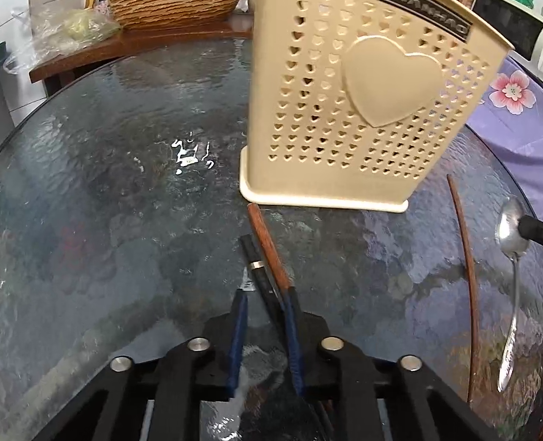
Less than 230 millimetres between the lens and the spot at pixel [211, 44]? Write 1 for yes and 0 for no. 0
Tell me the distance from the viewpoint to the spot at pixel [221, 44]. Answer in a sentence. From where the picture was taken, the spot at pixel [221, 44] is about 413 millimetres away.
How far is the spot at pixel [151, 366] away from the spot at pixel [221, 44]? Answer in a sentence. The Euclidean distance from the spot at pixel [151, 366] to the spot at pixel [221, 44] measures 524 millimetres.
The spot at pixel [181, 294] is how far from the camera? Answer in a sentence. The spot at pixel [181, 294] has a depth from the camera of 129 millimetres.
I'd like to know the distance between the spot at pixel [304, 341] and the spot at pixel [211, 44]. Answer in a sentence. In the real scene, the spot at pixel [304, 341] and the spot at pixel [211, 44] are separated by 523 millimetres, point to point.
